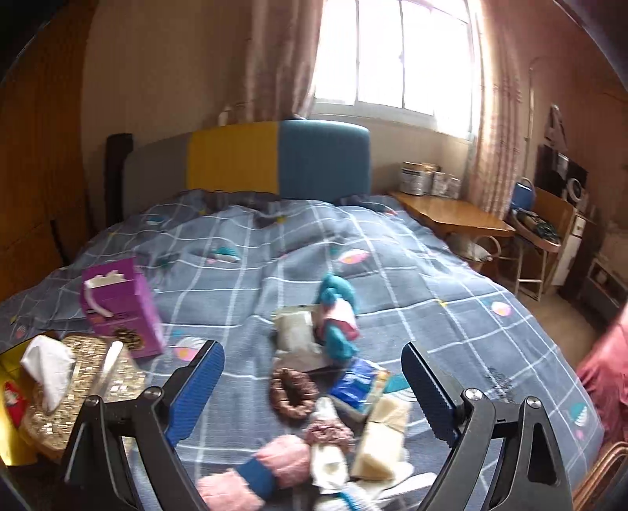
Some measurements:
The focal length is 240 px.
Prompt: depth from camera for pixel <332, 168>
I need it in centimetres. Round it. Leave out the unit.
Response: 90

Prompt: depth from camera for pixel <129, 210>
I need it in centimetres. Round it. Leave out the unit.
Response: 86

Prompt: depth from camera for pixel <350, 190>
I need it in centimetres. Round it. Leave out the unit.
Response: 94

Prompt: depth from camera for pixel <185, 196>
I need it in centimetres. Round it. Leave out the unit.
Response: 83

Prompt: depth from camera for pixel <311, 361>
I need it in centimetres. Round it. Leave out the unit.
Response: 31

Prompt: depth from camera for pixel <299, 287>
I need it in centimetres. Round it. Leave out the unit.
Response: 47

